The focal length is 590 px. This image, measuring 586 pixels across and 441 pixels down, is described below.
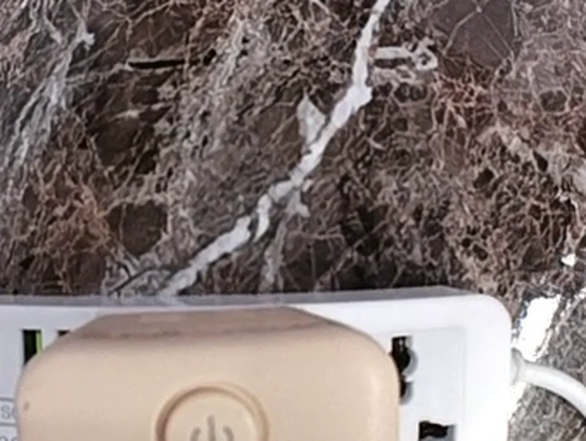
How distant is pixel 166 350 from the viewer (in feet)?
0.25

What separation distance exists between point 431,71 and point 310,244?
0.218 ft

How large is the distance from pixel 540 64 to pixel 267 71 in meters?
0.09

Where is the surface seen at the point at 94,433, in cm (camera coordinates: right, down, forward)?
(-2.6, 2.9, 7.4)

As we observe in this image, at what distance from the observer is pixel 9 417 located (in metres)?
0.13

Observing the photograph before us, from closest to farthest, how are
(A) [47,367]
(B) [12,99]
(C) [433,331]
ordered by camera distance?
(A) [47,367]
(C) [433,331]
(B) [12,99]

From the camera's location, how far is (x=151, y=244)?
167 millimetres

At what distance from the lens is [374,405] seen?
8.2 cm

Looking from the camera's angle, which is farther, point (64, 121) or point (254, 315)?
point (64, 121)

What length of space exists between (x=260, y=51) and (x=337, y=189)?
0.157ft

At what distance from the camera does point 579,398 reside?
175 mm

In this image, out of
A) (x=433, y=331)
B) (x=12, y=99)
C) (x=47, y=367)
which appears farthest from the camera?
(x=12, y=99)

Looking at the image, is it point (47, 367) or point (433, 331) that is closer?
point (47, 367)

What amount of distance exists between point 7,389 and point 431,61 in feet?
0.51

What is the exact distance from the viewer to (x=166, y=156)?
0.17 meters

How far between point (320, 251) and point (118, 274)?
59 mm

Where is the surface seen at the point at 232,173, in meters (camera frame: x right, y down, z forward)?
(-0.018, -0.014, 0.171)

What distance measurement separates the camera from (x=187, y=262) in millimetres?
168

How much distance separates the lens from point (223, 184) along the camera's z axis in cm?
17.1

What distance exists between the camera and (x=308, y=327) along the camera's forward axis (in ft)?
0.27

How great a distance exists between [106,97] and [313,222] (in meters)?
0.07

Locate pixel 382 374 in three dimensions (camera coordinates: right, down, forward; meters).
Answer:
(0.013, 0.022, 0.084)

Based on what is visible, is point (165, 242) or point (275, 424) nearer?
point (275, 424)
